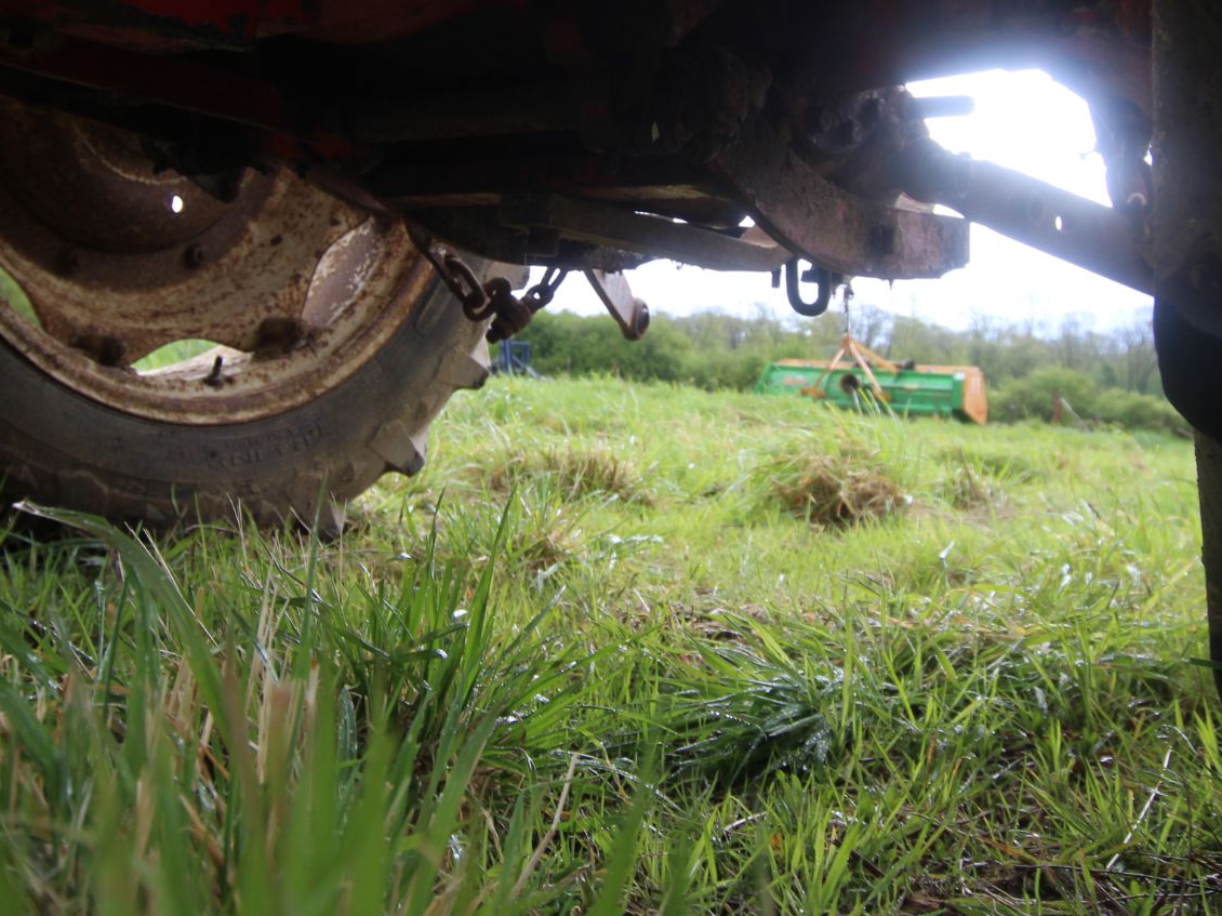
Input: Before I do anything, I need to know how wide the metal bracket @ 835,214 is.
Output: Around 0.09 m
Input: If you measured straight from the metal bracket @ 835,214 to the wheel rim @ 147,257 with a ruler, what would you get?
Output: Around 1.03 m
